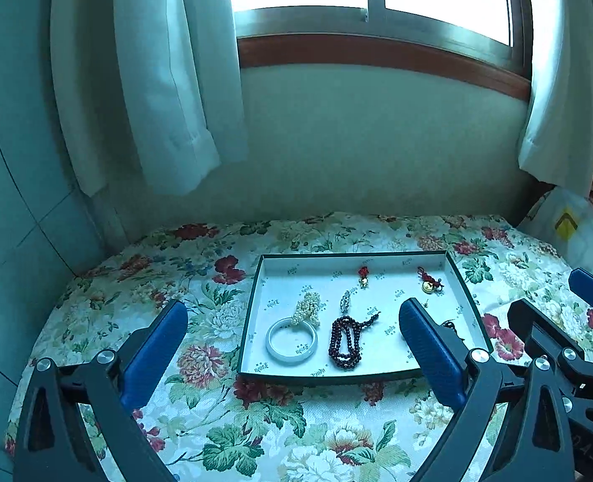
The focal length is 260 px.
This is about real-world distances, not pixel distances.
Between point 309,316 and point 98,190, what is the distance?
531mm

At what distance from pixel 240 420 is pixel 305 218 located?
1.474ft

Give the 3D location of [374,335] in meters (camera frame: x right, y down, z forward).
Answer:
(0.109, 0.132, 0.332)

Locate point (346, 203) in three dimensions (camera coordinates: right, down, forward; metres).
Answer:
(0.128, -0.096, 0.643)

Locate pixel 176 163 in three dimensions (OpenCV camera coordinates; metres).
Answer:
(-0.192, -0.122, 0.366)

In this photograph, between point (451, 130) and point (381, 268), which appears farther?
point (451, 130)

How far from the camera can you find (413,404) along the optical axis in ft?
0.801

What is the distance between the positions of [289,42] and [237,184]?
35.3 cm

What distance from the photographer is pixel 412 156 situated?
1.872ft

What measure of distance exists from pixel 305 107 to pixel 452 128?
14.88 inches

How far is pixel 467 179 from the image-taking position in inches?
23.70

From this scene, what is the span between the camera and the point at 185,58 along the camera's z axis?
1.019 feet

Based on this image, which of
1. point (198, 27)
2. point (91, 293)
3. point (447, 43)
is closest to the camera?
point (198, 27)

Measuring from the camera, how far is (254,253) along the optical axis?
51.5 cm

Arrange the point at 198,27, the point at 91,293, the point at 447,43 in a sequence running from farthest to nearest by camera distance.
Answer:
the point at 447,43
the point at 91,293
the point at 198,27

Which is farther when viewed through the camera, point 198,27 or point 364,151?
point 364,151

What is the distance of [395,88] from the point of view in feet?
1.551

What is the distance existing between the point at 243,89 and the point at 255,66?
0.189 ft

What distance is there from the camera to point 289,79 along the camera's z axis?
46.5 centimetres

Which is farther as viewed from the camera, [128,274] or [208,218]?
[208,218]

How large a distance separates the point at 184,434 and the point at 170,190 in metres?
0.368

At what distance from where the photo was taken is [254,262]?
1.621ft

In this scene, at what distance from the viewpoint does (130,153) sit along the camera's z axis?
1.608 ft
